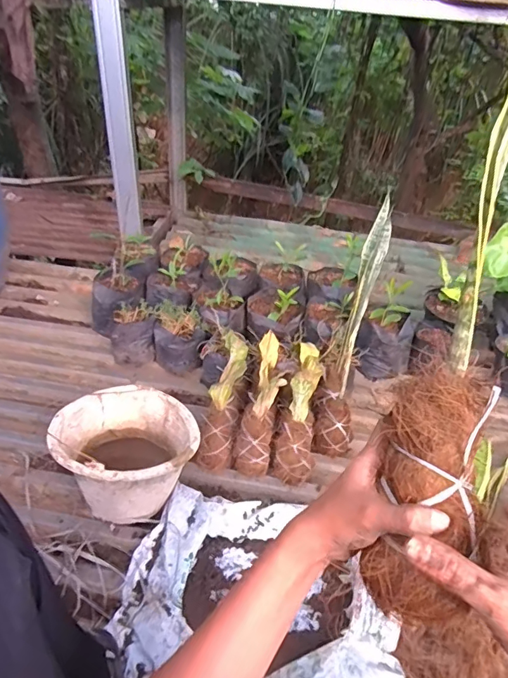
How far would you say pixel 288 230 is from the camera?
1.884m

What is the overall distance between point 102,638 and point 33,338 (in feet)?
2.728

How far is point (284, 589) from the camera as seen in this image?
369 millimetres

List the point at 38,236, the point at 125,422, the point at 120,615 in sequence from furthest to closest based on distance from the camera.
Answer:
the point at 38,236, the point at 125,422, the point at 120,615

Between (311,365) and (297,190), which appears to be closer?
(311,365)

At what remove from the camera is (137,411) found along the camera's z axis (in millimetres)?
909

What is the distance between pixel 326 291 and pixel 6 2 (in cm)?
106.4

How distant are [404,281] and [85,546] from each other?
4.437 feet

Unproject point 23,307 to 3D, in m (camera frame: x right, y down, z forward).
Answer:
(-0.691, -0.094, 1.383)

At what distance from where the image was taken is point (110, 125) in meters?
1.307

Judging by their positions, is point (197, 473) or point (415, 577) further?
point (197, 473)

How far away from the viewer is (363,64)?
2.473m

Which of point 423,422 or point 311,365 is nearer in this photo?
point 423,422

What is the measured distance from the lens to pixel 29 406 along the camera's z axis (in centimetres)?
108.1

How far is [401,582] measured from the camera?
33.1 centimetres

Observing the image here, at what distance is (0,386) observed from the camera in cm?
111.6

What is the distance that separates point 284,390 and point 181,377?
0.296 meters

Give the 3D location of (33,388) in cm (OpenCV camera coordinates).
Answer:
(-53.1, 12.0, 110.7)

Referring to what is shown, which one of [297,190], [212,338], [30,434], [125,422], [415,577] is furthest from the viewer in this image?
[297,190]

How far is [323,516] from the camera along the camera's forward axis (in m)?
0.368

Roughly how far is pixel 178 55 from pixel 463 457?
174.2 cm

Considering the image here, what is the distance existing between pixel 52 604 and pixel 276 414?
59.5 cm

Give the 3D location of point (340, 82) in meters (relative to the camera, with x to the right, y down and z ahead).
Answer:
(0.466, -1.380, 2.482)
